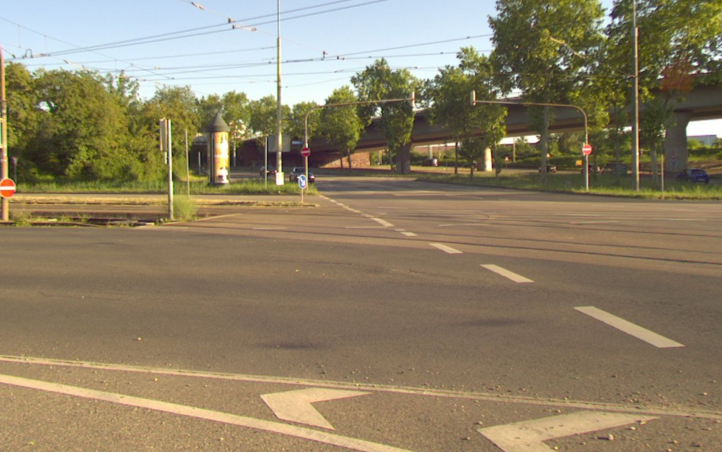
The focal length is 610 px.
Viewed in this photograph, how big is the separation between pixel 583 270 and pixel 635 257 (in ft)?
7.44

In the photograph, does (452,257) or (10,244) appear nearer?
(452,257)

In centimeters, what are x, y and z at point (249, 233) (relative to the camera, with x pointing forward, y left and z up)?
(1535, 283, -17)

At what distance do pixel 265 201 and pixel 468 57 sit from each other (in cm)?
2831

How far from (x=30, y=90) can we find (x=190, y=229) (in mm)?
48496

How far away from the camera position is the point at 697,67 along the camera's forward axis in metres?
43.3

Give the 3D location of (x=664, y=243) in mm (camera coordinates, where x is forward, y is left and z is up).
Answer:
(12705, -6186, -323)

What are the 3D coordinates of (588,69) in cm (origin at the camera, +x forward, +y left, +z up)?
(5495, -2062, 1382)

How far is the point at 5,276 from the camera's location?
8.93 meters

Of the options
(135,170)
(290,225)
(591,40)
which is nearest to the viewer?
(290,225)

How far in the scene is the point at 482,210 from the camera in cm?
2478

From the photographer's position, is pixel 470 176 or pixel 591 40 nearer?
pixel 591 40

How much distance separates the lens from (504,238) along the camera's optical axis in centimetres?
1397

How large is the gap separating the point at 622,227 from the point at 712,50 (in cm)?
3278

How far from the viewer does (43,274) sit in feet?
30.0

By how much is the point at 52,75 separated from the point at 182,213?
43.4m

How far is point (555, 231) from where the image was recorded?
15.4 meters

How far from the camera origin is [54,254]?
11.4m

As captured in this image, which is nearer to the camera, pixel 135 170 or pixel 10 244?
pixel 10 244

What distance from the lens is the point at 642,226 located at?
1663 cm

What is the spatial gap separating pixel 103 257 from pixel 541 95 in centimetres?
3999

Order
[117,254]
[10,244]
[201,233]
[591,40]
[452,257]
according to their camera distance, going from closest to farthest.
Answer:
1. [452,257]
2. [117,254]
3. [10,244]
4. [201,233]
5. [591,40]

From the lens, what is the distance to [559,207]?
88.0 ft
